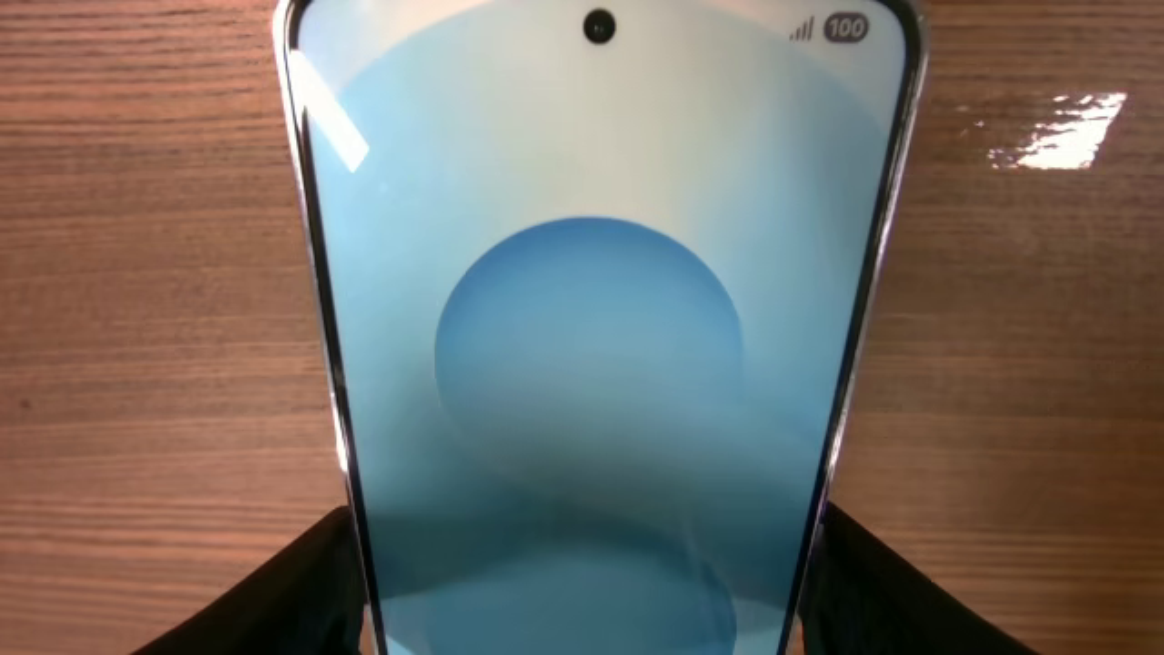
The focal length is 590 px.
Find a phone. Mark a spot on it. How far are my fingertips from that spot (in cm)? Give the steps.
Where the fingertips would meet: at (578, 537), depth ~ 9.5 cm
Phone: at (601, 171), depth ~ 7.3 cm
Forward = object depth - fingertip depth = 7.3 - 9.5 = -2.2 cm
Right of the fingertips ~ 0.3 cm
Down from the fingertips ~ -5.3 cm
Distance = sqrt(forward**2 + right**2 + down**2) = sqrt((-2.2)**2 + 0.3**2 + (-5.3)**2) = 5.7 cm
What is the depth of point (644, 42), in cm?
6.8
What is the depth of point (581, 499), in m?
0.090
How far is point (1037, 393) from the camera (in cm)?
17.5
